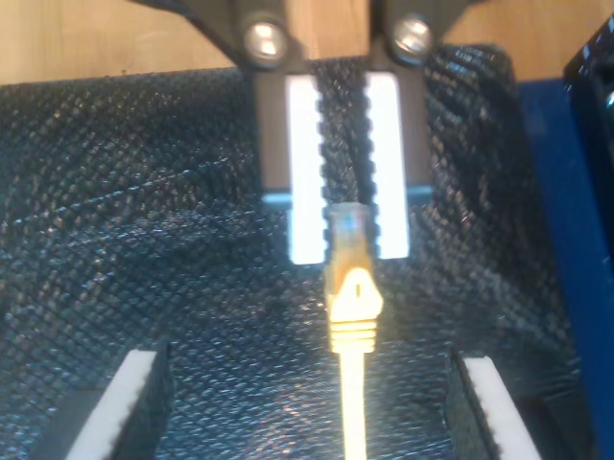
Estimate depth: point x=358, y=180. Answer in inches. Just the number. 19.6
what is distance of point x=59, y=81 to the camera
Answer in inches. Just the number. 18.9
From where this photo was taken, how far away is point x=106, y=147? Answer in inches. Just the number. 18.6
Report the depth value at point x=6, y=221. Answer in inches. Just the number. 18.0
